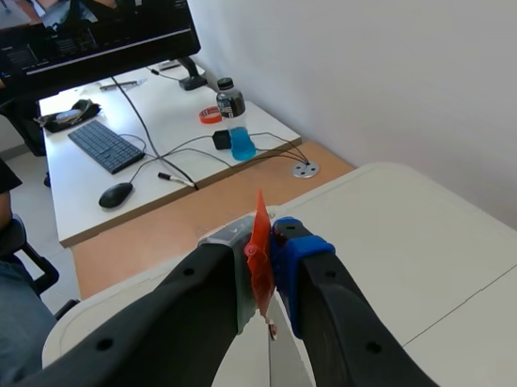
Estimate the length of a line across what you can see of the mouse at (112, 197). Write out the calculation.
True size ≈ 9.2 cm
Opposite edges: (103, 207), (128, 182)
Apparent size = √((128 − 103)² + (207 − 182)²) = 35 px
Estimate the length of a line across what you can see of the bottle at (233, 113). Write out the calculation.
True size ≈ 22.6 cm
Opposite edges: (223, 77), (247, 159)
Apparent size = √((247 − 223)² + (159 − 77)²) = 85 px
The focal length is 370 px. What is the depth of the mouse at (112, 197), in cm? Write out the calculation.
Distance = focal length × true size ÷ apparent size = 370 × 9.2 ÷ 35 = 97.3 cm
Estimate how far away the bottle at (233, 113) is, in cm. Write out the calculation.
Distance = focal length × true size ÷ apparent size = 370 × 22.6 ÷ 85 = 98.4 cm
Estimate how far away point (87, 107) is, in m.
1.395
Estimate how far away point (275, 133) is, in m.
1.131
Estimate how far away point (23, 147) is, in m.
2.744
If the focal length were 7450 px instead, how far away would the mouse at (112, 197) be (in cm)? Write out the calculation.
Distance = focal length × true size ÷ apparent size = 7450 × 9.2 ÷ 35 = 1958.3 cm
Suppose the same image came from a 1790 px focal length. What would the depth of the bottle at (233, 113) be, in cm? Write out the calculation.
Distance = focal length × true size ÷ apparent size = 1790 × 22.6 ÷ 85 = 475.9 cm
